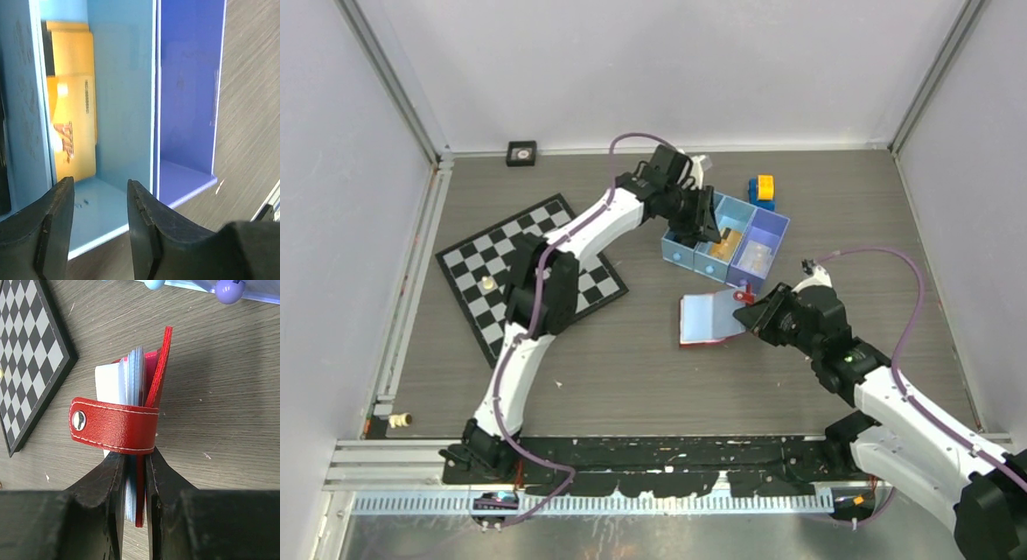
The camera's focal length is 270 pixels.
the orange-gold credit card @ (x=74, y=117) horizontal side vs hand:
Left
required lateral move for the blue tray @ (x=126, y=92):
Right
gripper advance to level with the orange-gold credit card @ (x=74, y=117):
7.0 centimeters
